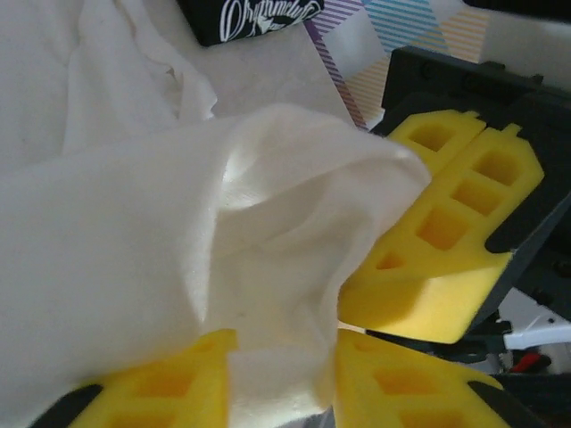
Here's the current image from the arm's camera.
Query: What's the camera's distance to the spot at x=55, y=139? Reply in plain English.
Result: Judging by eye, the spot at x=55, y=139 is 0.231 m from the camera.
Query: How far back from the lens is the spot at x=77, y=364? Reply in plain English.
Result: Relative to the camera, the spot at x=77, y=364 sits at a depth of 0.068 m.
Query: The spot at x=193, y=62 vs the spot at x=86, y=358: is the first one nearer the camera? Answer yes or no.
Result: no
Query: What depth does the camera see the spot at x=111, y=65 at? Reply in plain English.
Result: In camera coordinates, the spot at x=111, y=65 has a depth of 0.278 m.
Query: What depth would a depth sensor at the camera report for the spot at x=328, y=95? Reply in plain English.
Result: The estimated depth of the spot at x=328, y=95 from the camera is 0.557 m.
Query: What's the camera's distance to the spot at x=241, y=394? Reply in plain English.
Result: From the viewpoint of this photo, the spot at x=241, y=394 is 0.075 m away.
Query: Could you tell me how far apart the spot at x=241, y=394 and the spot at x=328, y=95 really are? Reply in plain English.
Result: Measured in 3D, the distance from the spot at x=241, y=394 to the spot at x=328, y=95 is 0.540 m.
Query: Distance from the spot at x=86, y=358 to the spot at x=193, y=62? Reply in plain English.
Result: The Euclidean distance from the spot at x=193, y=62 to the spot at x=86, y=358 measures 0.337 m.
